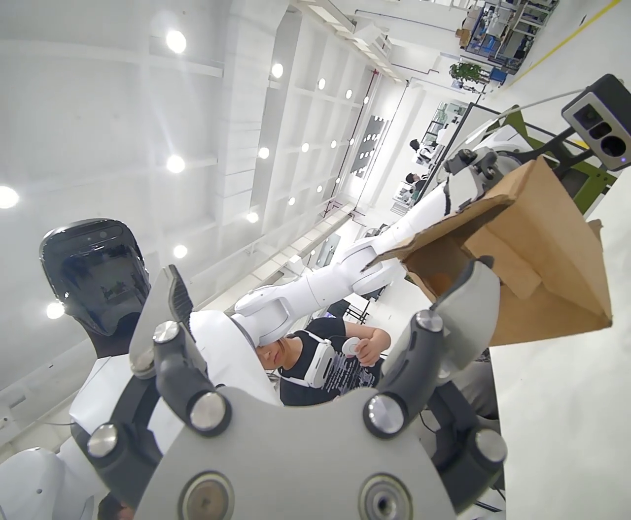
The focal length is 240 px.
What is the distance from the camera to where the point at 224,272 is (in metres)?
5.319

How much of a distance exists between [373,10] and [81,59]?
536.9 cm

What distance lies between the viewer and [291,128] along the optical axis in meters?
5.053

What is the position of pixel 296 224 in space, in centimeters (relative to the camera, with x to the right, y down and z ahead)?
(-23.0, -70.7, 671.8)

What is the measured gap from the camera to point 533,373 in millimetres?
359

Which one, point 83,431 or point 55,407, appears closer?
point 83,431

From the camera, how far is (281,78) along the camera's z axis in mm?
4470

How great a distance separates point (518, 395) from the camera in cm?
36.9

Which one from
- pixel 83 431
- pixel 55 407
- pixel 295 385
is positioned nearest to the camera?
pixel 83 431

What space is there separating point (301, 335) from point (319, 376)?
0.189 meters

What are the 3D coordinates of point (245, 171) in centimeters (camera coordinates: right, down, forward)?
(-116.8, -155.8, 467.0)

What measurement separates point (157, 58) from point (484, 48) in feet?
18.063

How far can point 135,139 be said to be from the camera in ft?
10.780

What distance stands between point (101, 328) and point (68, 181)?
12.408 feet

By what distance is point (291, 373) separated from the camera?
0.898 metres

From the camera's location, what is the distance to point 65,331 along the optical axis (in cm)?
330.0

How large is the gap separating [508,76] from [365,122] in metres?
3.502

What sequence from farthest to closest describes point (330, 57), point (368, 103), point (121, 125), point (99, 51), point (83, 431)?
point (368, 103) → point (330, 57) → point (121, 125) → point (99, 51) → point (83, 431)

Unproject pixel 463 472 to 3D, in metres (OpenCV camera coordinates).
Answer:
(0.043, 0.059, 0.056)

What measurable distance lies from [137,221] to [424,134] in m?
6.544

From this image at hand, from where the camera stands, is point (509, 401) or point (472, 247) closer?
point (472, 247)

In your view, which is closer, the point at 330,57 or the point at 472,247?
the point at 472,247

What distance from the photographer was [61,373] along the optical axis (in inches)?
135.97
